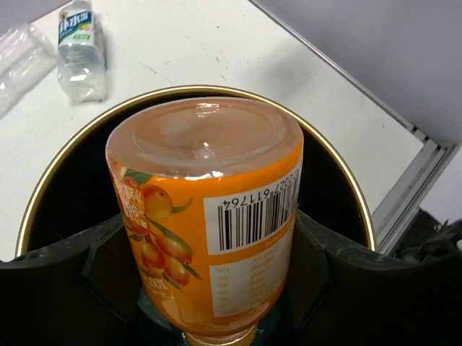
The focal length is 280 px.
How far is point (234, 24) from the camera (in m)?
0.59
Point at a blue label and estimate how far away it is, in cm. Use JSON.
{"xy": [73, 23], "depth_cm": 46.3}
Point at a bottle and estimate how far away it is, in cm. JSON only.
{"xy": [81, 42], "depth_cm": 45.2}
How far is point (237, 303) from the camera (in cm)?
9.9
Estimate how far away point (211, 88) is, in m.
0.21
